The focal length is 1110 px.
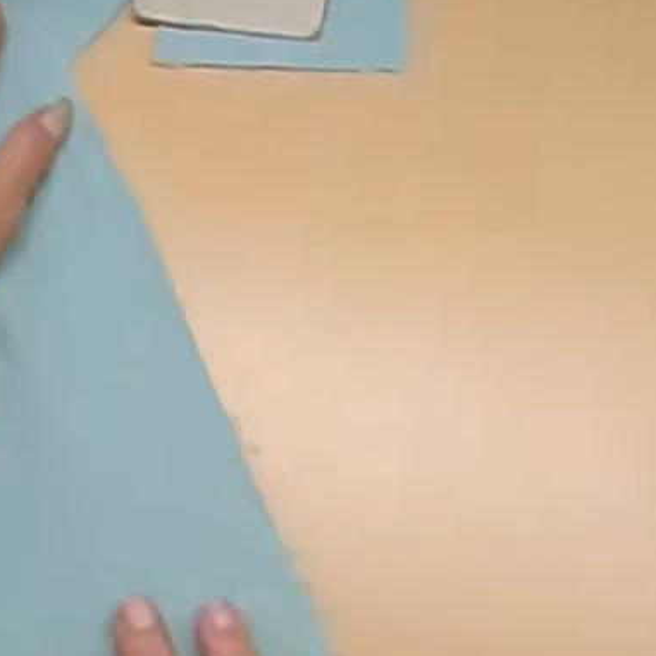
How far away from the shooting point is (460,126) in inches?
16.45

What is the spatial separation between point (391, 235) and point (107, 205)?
104 millimetres

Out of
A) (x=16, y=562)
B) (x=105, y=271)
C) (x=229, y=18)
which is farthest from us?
(x=229, y=18)

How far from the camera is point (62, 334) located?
0.37 metres

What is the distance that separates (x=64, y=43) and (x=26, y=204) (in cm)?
7.7

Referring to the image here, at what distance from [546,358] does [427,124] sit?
0.316 feet

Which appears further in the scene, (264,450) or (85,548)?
(264,450)

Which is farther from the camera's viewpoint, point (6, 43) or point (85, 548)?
point (6, 43)

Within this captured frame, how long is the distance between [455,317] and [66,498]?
15.2cm

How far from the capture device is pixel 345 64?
416mm

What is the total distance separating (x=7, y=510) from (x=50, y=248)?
0.300 ft

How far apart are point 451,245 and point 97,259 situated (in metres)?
0.13

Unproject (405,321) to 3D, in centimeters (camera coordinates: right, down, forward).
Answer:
(2.8, -0.3, 40.7)

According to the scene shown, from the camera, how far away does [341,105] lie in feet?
1.36

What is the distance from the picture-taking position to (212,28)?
42.0 cm

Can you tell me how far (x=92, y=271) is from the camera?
382 millimetres

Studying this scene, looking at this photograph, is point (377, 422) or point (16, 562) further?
point (377, 422)

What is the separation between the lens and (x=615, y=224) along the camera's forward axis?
40.2 cm

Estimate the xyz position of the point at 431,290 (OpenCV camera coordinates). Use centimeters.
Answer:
(3.7, -1.4, 40.8)

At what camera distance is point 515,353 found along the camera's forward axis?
40.2 cm

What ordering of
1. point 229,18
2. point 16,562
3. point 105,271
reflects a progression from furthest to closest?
point 229,18 > point 105,271 > point 16,562

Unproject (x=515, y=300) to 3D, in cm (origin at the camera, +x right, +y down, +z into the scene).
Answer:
(6.6, -1.0, 40.4)

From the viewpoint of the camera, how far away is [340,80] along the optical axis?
0.41 m
